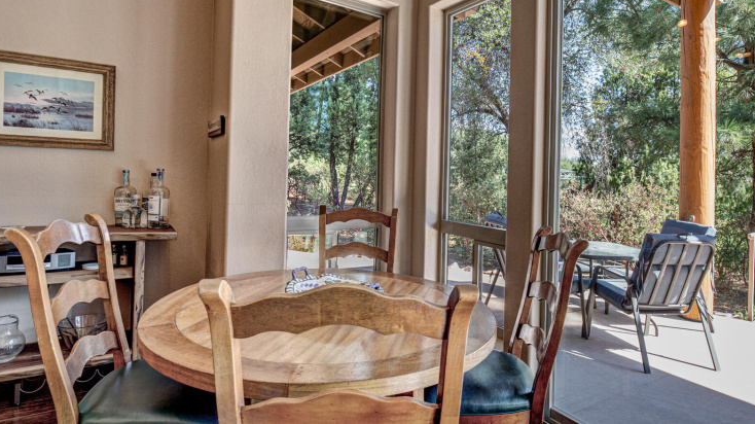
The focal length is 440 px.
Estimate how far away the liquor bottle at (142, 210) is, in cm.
268.6
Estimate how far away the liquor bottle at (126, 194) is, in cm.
266.6
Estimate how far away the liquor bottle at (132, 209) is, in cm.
264.5
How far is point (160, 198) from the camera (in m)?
2.711
